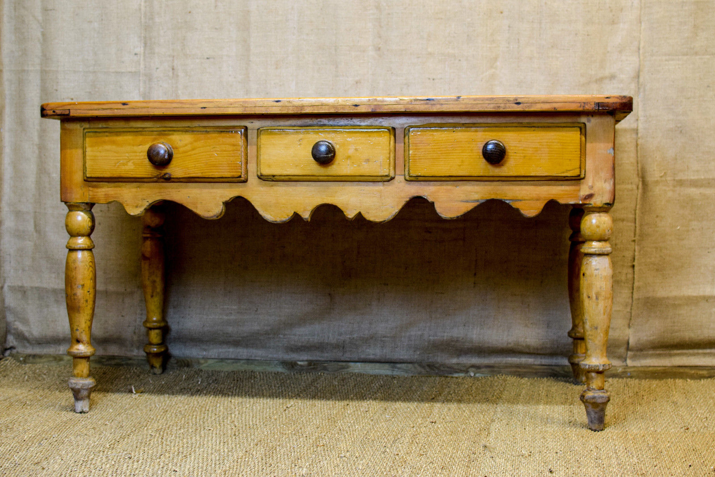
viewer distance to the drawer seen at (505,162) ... 168 cm.
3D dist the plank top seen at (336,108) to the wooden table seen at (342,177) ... 16 cm.
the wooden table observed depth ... 171 cm.
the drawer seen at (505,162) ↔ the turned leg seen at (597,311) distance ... 40 cm.
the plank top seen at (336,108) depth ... 169 cm.
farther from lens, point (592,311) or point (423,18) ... Point (423,18).
